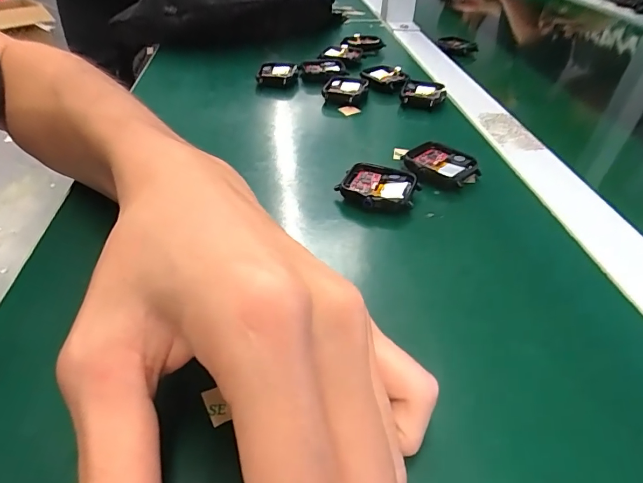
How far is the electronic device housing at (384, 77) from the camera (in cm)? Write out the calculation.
Endpoints: (360, 74), (408, 78)
Real span ≈ 4.7 cm
Span in pixels = sqrt((408 - 360)^2 + (78 - 74)^2) = 48 px
Focal length ≈ 420 px
Depth = focal length * real span / span in pixels = 420 * 4.7 / 48 = 41.1 cm
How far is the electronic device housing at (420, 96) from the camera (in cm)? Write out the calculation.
Endpoints: (400, 92), (445, 97)
Real span ≈ 4.1 cm
Span in pixels = sqrt((445 - 400)^2 + (97 - 92)^2) = 45 px
Depth = focal length * real span / span in pixels = 420 * 4.1 / 45 = 38.3 cm
